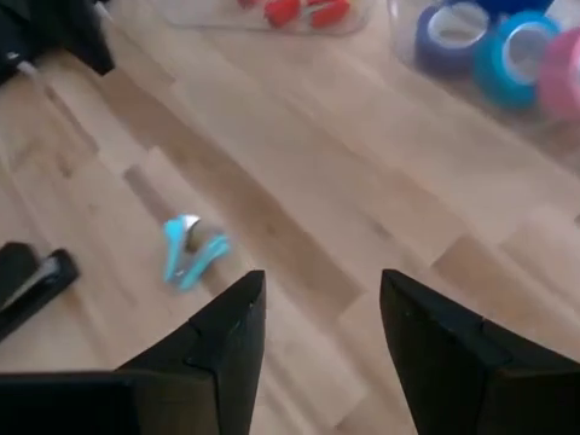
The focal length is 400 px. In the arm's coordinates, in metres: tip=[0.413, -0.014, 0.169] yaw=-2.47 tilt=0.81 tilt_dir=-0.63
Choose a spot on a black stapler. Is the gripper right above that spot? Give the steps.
Black stapler: at (16, 283)
Going straight down, the gripper lands at: (376, 347)
Error right in the image ~ -0.265 m
Error up in the image ~ 0.048 m
Image right, in the arm's axes = (cos(yaw), sin(yaw)) = (cos(-2.47), sin(-2.47)) = (-0.783, -0.622)
Image up, in the arm's axes = (-sin(yaw), cos(yaw)) = (0.622, -0.783)
Move = error right * image right + error up * image up = -0.265 * (-0.783, -0.622) + 0.048 * (0.622, -0.783) = (0.237, 0.127) m
New position = tip + move = (0.413, -0.014) + (0.237, 0.127) = (0.650, 0.113) m
Length of the move = sqrt(0.237**2 + 0.127**2) = 0.269 m
Lined up (within 0.02 m)? 0.269 >= 0.02, so no
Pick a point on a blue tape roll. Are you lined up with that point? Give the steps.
Blue tape roll: at (505, 74)
Going straight down, the gripper lands at: (376, 347)
Error right in the image ~ 0.109 m
Error up in the image ~ 0.178 m
Image right, in the arm's axes = (cos(yaw), sin(yaw)) = (cos(-2.47), sin(-2.47)) = (-0.783, -0.622)
Image up, in the arm's axes = (-sin(yaw), cos(yaw)) = (0.622, -0.783)
Move = error right * image right + error up * image up = 0.109 * (-0.783, -0.622) + 0.178 * (0.622, -0.783) = (0.025, -0.207) m
New position = tip + move = (0.413, -0.014) + (0.025, -0.207) = (0.438, -0.221) m
Length of the move = sqrt(0.025**2 + (-0.207)**2) = 0.209 m
Lined up (within 0.02 m)? 0.209 >= 0.02, so no
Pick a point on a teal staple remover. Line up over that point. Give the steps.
Teal staple remover: at (199, 243)
Going straight down, the gripper lands at: (376, 347)
Error right in the image ~ -0.133 m
Error up in the image ~ 0.084 m
Image right, in the arm's axes = (cos(yaw), sin(yaw)) = (cos(-2.47), sin(-2.47)) = (-0.783, -0.622)
Image up, in the arm's axes = (-sin(yaw), cos(yaw)) = (0.622, -0.783)
Move = error right * image right + error up * image up = -0.133 * (-0.783, -0.622) + 0.084 * (0.622, -0.783) = (0.156, 0.017) m
New position = tip + move = (0.413, -0.014) + (0.156, 0.017) = (0.569, 0.003) m
Length of the move = sqrt(0.156**2 + 0.017**2) = 0.157 m
Lined up before the move (within 0.02 m)? 0.157 >= 0.02, so no
